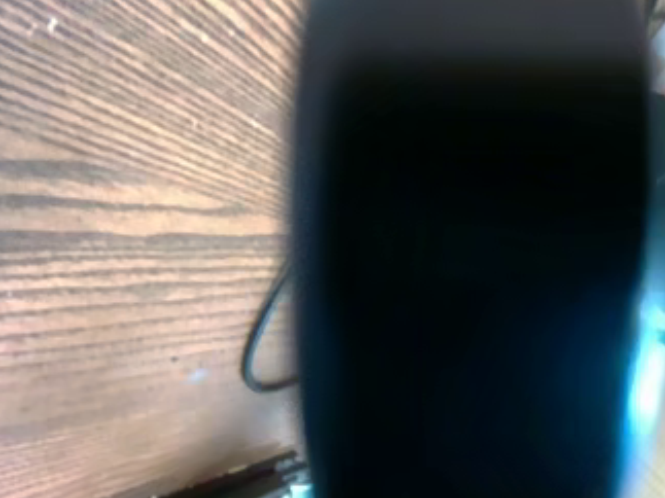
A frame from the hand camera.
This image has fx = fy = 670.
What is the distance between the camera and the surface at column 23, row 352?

Estimated at 23.6 centimeters.

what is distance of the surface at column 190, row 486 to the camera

It's about 44.6 centimeters away.

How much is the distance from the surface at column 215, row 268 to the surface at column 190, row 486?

~22.6 centimeters

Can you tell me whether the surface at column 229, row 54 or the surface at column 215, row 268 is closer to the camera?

Should be the surface at column 229, row 54.

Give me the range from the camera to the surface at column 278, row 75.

Roughly 22.5 centimeters.

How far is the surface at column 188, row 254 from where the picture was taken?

Close to 26.1 centimeters.

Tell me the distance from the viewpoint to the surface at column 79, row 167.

It's 19.6 centimeters away.

